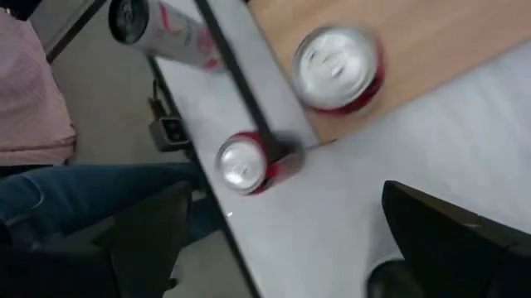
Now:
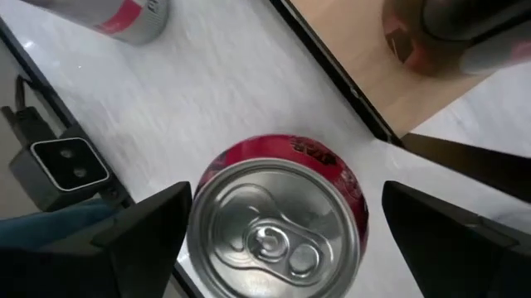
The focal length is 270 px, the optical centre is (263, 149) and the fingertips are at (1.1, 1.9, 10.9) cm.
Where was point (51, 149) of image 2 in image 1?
[167, 122]
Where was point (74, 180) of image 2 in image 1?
[174, 139]
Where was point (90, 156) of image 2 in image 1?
[181, 129]
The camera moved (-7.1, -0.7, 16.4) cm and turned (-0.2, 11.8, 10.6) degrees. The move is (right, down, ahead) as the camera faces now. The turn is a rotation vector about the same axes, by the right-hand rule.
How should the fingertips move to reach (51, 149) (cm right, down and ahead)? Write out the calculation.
Match in image 1: (167, 122)
Lens distortion: small
Corrected for the turn = (167, 122) rotated by (0.2, -11.8, -10.6) degrees = (95, 144)
Parallax in x = 95 - 51 = 44 px
Pixels from centre = 95 - 263 = -168 px
Depth = (focal length × move right - pixels from centre × move ahead) / parallax = (270 × (-7.1) - (-168) × 16.4) / 44 = (-1917 - (-2755.2)) / 44 = 838.2 / 44 = 19.1 cm
Right of the camera ≈ -15.2 cm
Down from the camera ≈ 0.0 cm
From the fingertips = (right, down, depth) - fingertips = (-15.2, 0.0, 19.1) - (1.1, 1.9, 10.9) = (-16.3, -1.9, 8.2) cm
Is that point where the fingertips would close? no
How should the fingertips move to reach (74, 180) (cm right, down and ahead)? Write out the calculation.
Match in image 1: (174, 139)
Lens distortion: small
Corrected for the turn = (174, 139) rotated by (0.2, -11.8, -10.6) degrees = (107, 161)
Parallax in x = 107 - 74 = 33 px
Pixels from centre = 107 - 263 = -156 px
Depth = (focal length × move right - pixels from centre × move ahead) / parallax = (270 × (-7.1) - (-156) × 16.4) / 33 = (-1917 - (-2558.4)) / 33 = 641.4 / 33 = 19.4 cm
Right of the camera ≈ -13.8 cm
Down from the camera ≈ 2.3 cm
From the fingertips = (right, down, depth) - fingertips = (-13.8, 2.3, 19.4) - (1.1, 1.9, 10.9) = (-14.9, 0.4, 8.5) cm
Is that point where the fingertips would close? no
